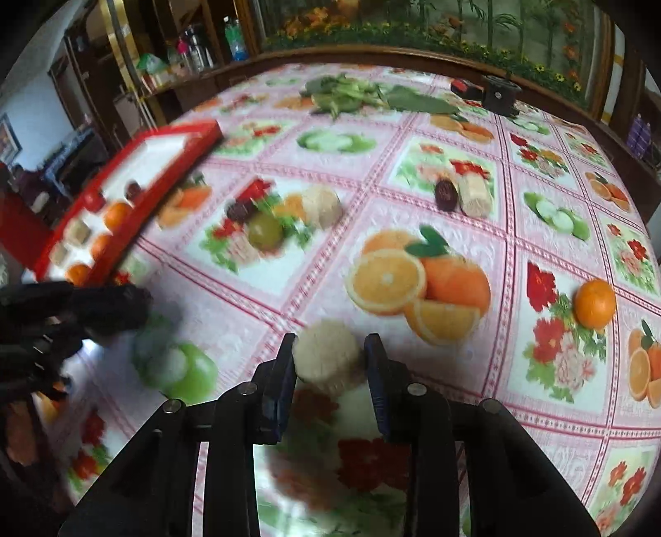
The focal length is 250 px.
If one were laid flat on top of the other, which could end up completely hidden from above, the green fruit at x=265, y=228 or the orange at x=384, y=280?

the green fruit

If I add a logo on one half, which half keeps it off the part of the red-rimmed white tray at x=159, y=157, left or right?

right

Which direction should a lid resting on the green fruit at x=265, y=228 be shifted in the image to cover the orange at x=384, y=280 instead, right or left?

right

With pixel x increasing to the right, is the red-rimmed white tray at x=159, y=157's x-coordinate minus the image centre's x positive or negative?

negative

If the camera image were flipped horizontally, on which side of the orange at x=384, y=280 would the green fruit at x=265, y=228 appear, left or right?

right

